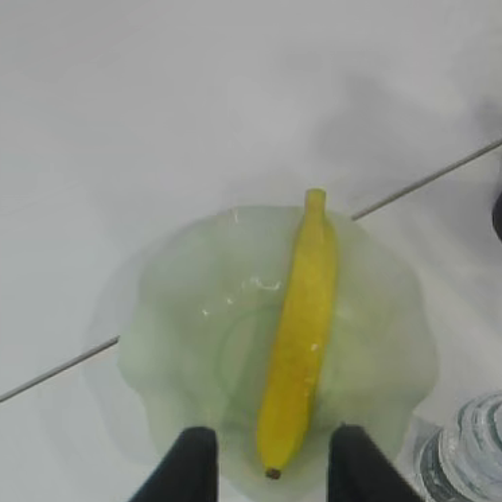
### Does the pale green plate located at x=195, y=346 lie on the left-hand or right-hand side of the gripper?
Left

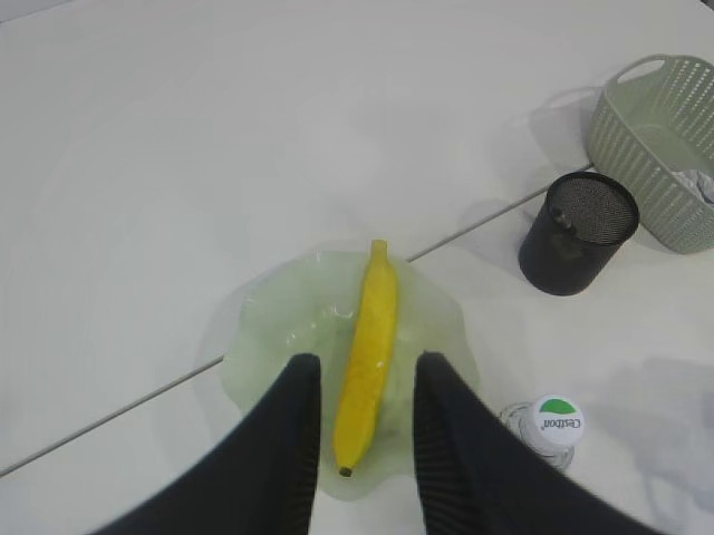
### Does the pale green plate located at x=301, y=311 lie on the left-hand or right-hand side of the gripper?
Left

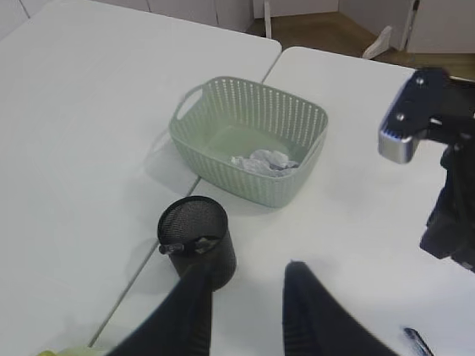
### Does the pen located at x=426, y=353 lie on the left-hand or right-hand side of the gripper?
Right

